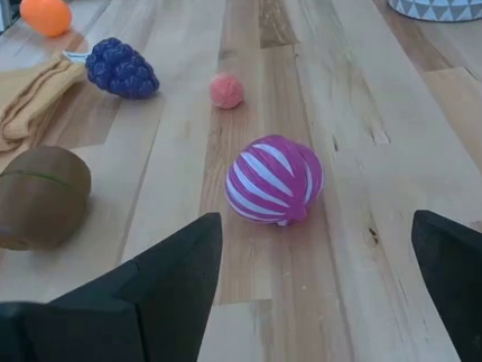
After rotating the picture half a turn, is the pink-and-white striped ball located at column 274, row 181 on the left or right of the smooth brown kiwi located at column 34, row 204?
left
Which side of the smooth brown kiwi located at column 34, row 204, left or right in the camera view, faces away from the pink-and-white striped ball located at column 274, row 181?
left
